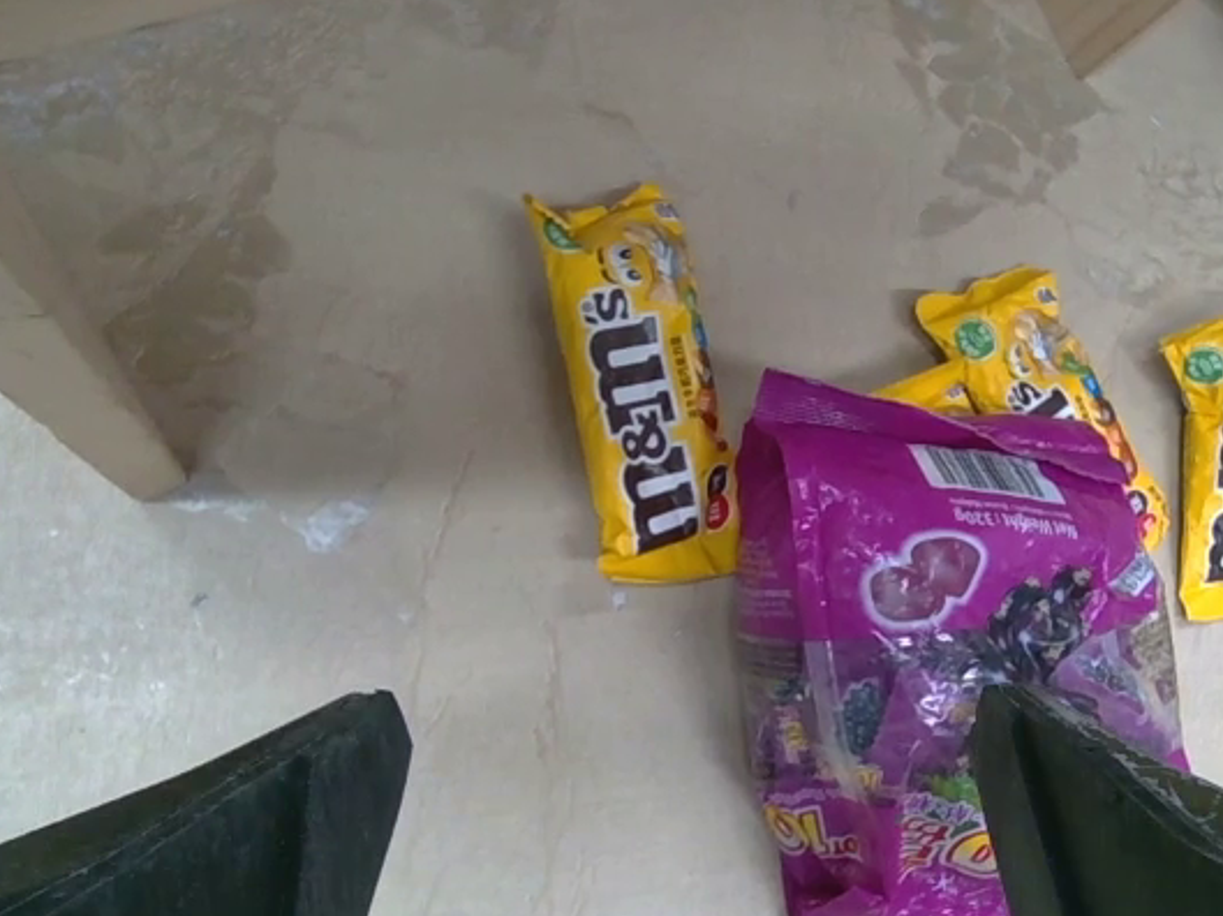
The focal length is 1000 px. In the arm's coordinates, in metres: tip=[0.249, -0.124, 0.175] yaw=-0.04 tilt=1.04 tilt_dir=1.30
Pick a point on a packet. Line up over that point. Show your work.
Packet: pixel (616, 246)
Going straight down, the gripper lands at: (519, 713)
Offset right in the image ~ 0.018 m
Offset up in the image ~ 0.137 m
Image right, in the arm's axes = (cos(yaw), sin(yaw)) = (cos(-0.04), sin(-0.04)) = (0.999, -0.040)
Image up, in the arm's axes = (-sin(yaw), cos(yaw)) = (0.040, 0.999)
Move = offset right * image right + offset up * image up = 0.018 * (0.999, -0.040) + 0.137 * (0.040, 0.999) = (0.023, 0.136) m
Target = tip + move = (0.249, -0.124) + (0.023, 0.136) = (0.272, 0.012) m
Length of the move = sqrt(0.023**2 + 0.136**2) = 0.138 m
Lined up to begin with (within 0.02 m)? 0.138 >= 0.02, so no
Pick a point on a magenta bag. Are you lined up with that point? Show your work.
Magenta bag: pixel (949, 577)
Going straight down, the gripper lands at: (519, 713)
Offset right in the image ~ 0.101 m
Offset up in the image ~ 0.036 m
Image right, in the arm's axes = (cos(yaw), sin(yaw)) = (cos(-0.04), sin(-0.04)) = (0.999, -0.040)
Image up, in the arm's axes = (-sin(yaw), cos(yaw)) = (0.040, 0.999)
Move = offset right * image right + offset up * image up = 0.101 * (0.999, -0.040) + 0.036 * (0.040, 0.999) = (0.102, 0.032) m
Target = tip + move = (0.249, -0.124) + (0.102, 0.032) = (0.351, -0.092) m
Length of the move = sqrt(0.102**2 + 0.032**2) = 0.107 m
Lined up (within 0.02 m)? 0.107 >= 0.02, so no
